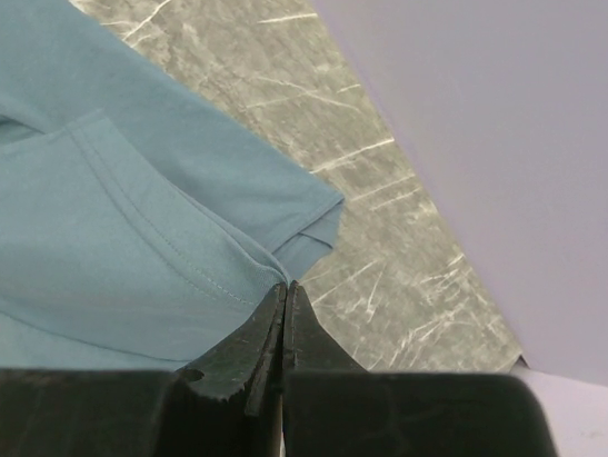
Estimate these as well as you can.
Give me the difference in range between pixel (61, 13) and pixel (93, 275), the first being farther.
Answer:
Approximately 5.1 centimetres.
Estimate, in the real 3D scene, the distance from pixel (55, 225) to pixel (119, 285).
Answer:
Approximately 5.9 centimetres.
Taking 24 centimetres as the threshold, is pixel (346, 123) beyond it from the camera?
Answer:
Yep.
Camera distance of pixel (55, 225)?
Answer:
Approximately 28.9 centimetres.
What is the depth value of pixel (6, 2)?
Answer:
Approximately 32.2 centimetres.
